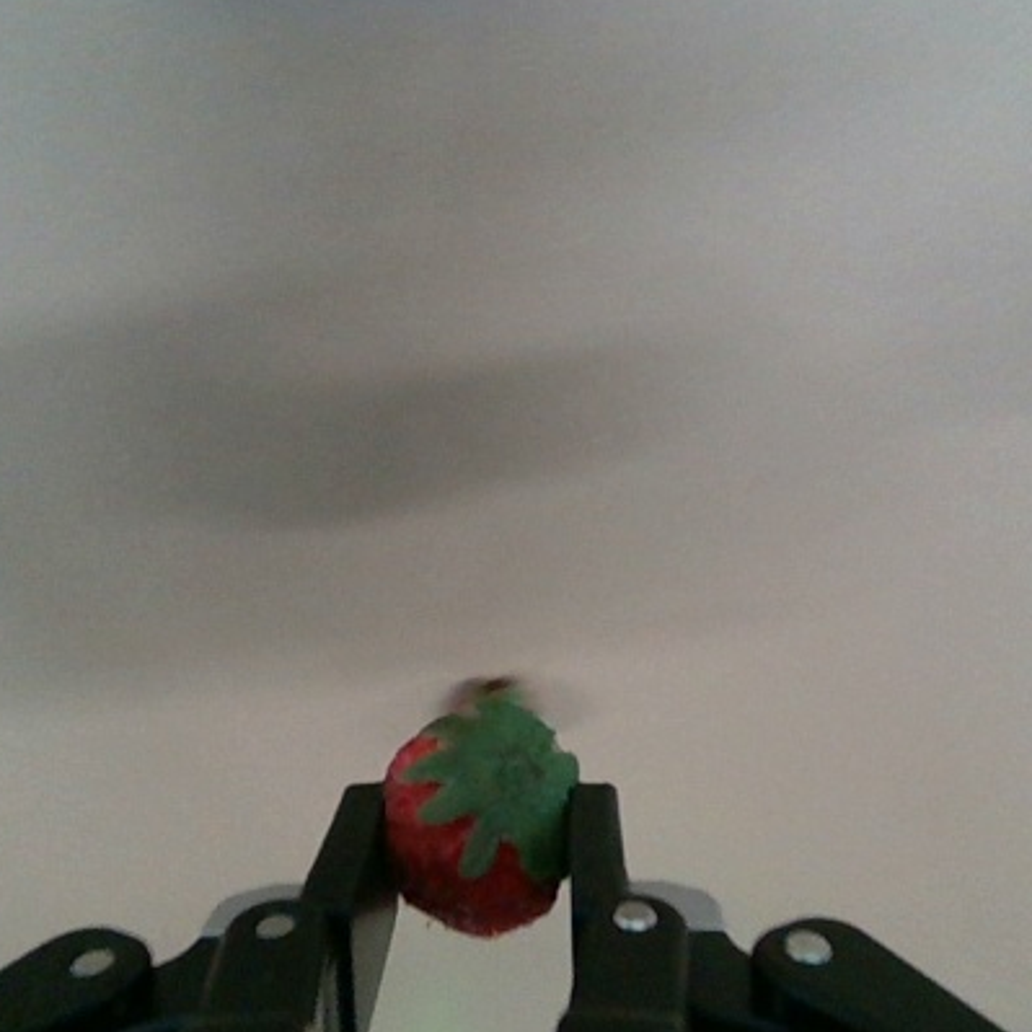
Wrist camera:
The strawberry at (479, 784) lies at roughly 5.7 inches from the camera.
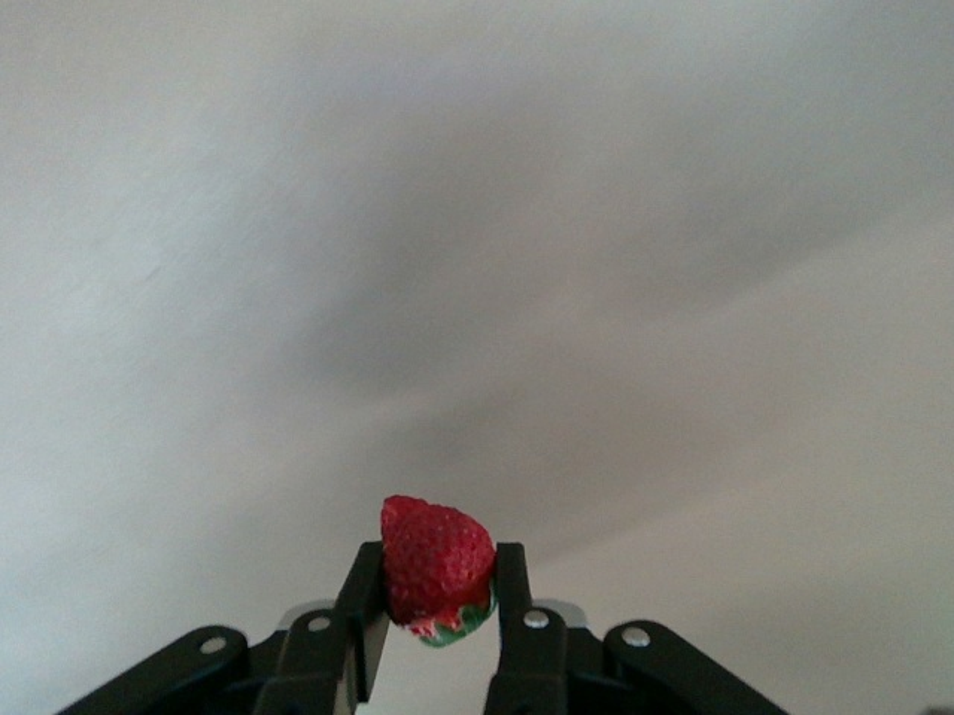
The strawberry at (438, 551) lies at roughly 5.6 inches from the camera.
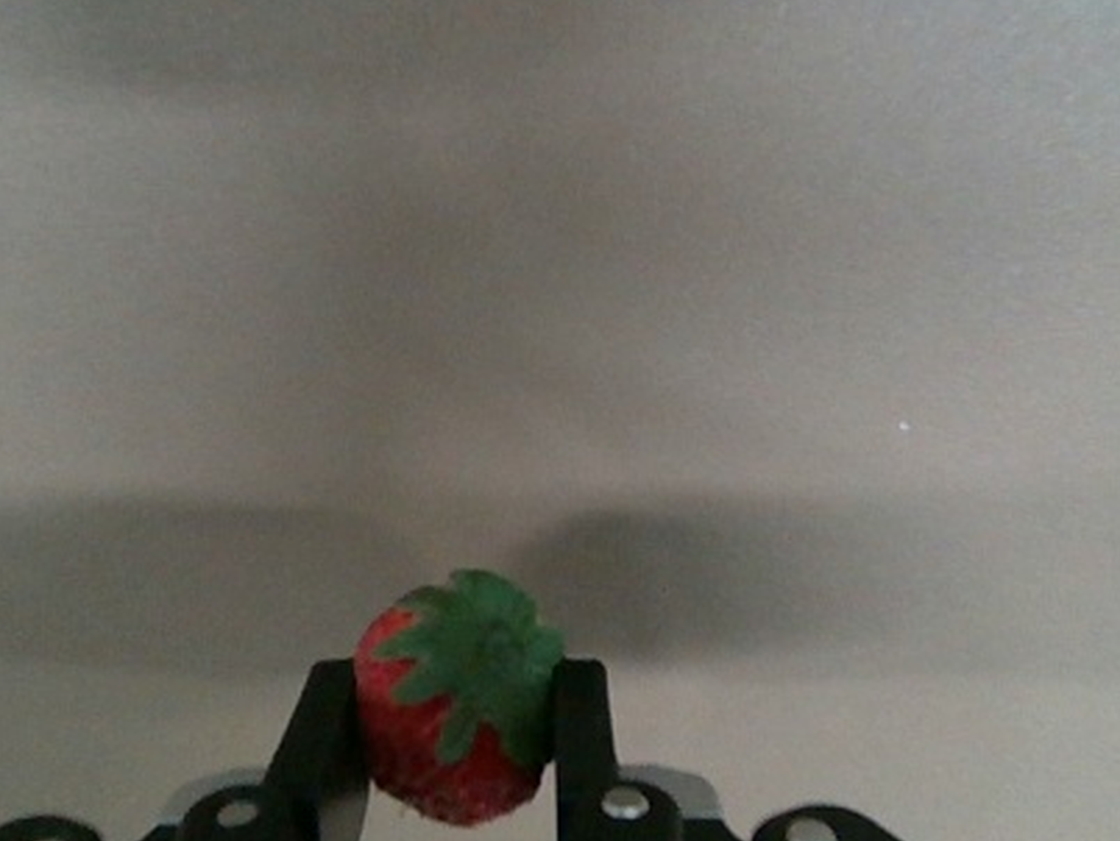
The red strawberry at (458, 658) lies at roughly 5.6 inches from the camera.
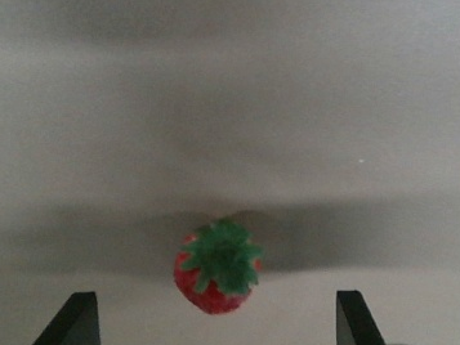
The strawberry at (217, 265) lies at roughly 7.1 inches from the camera.
